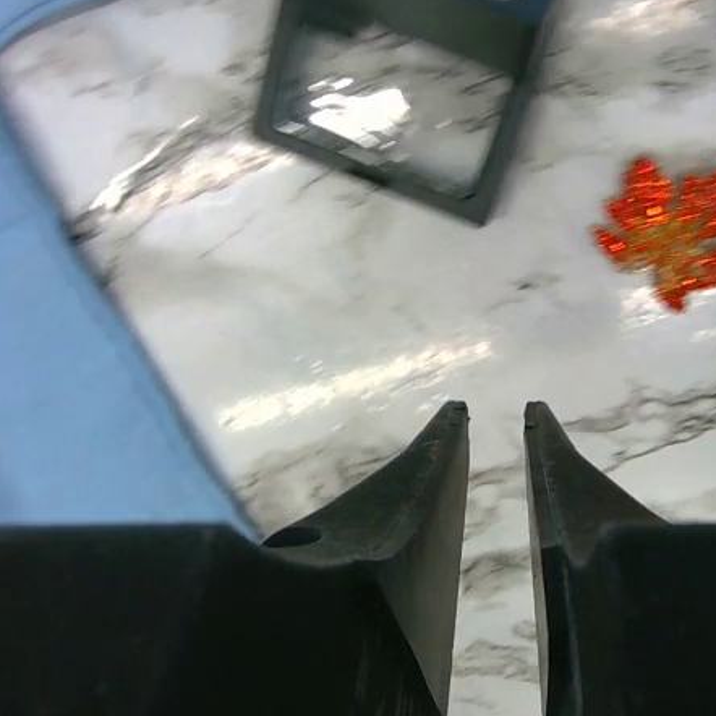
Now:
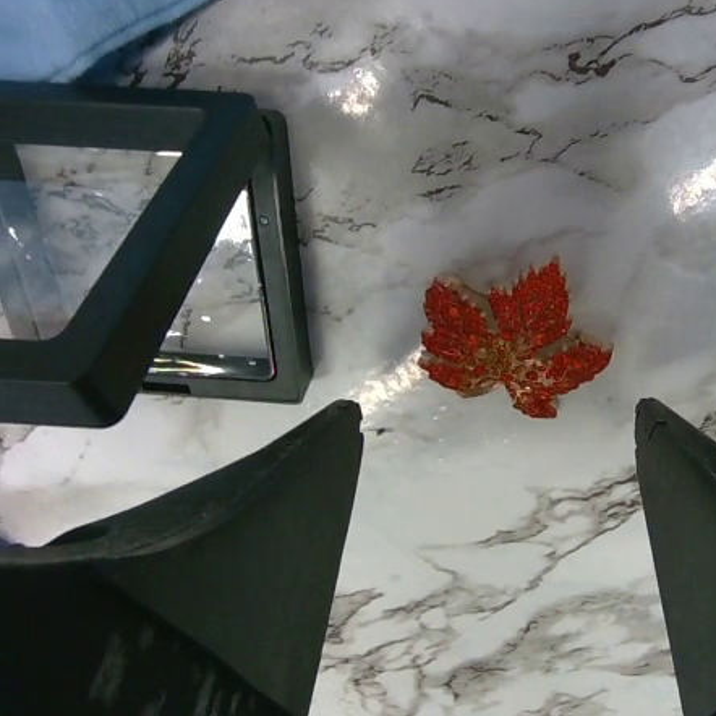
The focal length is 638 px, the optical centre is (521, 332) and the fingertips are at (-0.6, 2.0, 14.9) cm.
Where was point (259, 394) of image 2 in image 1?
[450, 210]
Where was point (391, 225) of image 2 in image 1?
[615, 101]
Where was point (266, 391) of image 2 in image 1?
[457, 206]
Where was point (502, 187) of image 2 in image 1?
out of view
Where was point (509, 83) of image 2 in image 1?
out of view
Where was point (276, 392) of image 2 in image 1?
[465, 210]
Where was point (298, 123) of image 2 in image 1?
out of view
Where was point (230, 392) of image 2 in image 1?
[425, 197]
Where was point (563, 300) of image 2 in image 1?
out of view
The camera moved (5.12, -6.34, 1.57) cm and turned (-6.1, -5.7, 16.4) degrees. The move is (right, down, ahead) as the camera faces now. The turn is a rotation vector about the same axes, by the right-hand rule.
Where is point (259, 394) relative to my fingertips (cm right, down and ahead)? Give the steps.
Match in image 1: (450, 210)
Lens distortion: small
Without the rotation = (450, 210) rotated by (6.1, 5.7, -16.4) degrees = (470, 157)
Disparity in y = 157 - 394 = -237 px
Pixels from centre = 157 - 332 = -175 px
Depth = (focal length × move down - pixels from centre × move ahead) / disparity = (638 × (-6.34) - (-175) × 1.57) / (-237) = (-4044.92 - (-274.75)) / (-237) = -3770.17 / (-237) = 15.9 cm
Right of the camera = (x - centre x) × depth / focal length = (259 - 521) × 15.9 / 638 = -6.5 cm
Down from the camera = (y - centre y) × depth / focal length = (394 - 332) × 15.9 / 638 = 1.5 cm
From the fingertips = (right, down, depth) - fingertips = (-6.5, 1.5, 15.9) - (-0.6, 2.0, 14.9) = (-5.9, -0.5, 1.0) cm
Between the fingers? no
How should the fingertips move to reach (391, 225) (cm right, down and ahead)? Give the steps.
Match in image 1: (615, 101)
Lens distortion: small
Without the rotation = (615, 101) rotated by (6.1, 5.7, -16.4) degrees = (602, -11)
Disparity in y = -11 - 225 = -236 px
Pixels from centre = -11 - 332 = -343 px
Depth = (focal length × move down - pixels from centre × move ahead) / disparity = (638 × (-6.34) - (-343) × 1.57) / (-236) = (-4044.92 - (-538.51)) / (-236) = -3506.41 / (-236) = 14.9 cm
Right of the camera = (x - centre x) × depth / focal length = (391 - 521) × 14.9 / 638 = -3.0 cm
Down from the camera = (y - centre y) × depth / focal length = (225 - 332) × 14.9 / 638 = -2.5 cm
From the fingertips = (right, down, depth) - fingertips = (-3.0, -2.5, 14.9) - (-0.6, 2.0, 14.9) = (-2.4, -4.5, 0.0) cm
Between the fingers? no
